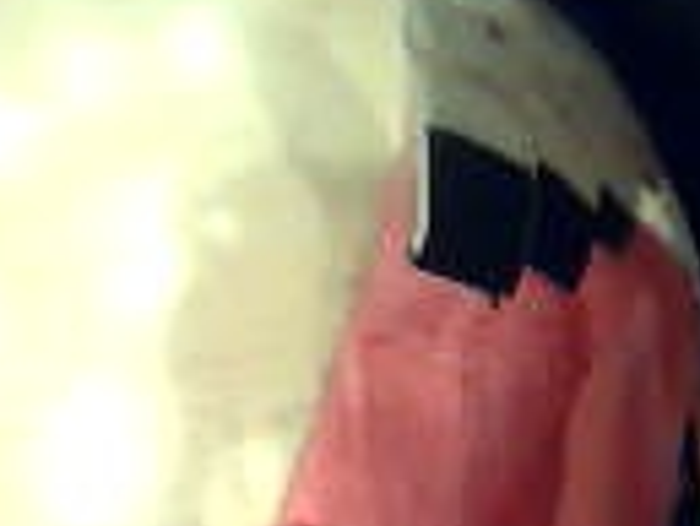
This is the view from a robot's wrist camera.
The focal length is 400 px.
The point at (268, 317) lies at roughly 0.172 m from the camera.
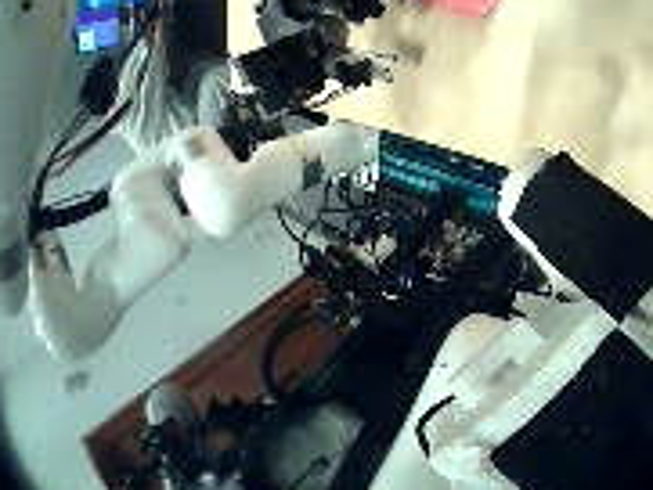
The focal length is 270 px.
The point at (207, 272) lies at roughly 1.937 m from the camera.
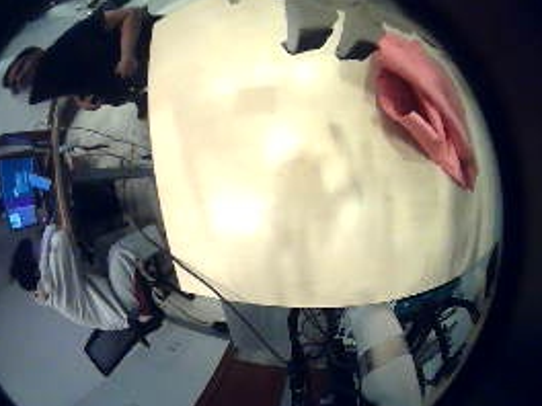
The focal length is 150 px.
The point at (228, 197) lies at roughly 0.239 m from the camera.
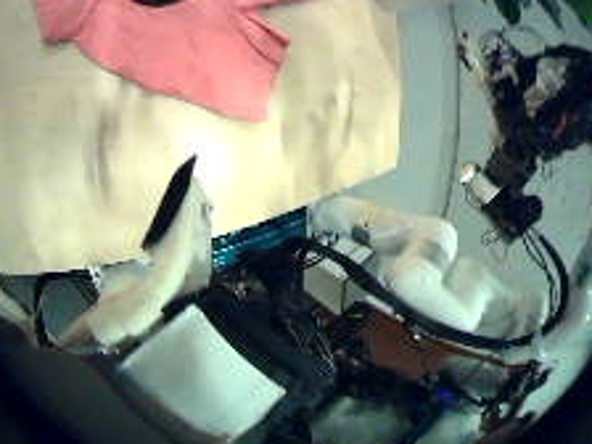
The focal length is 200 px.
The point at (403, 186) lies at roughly 1.121 m from the camera.
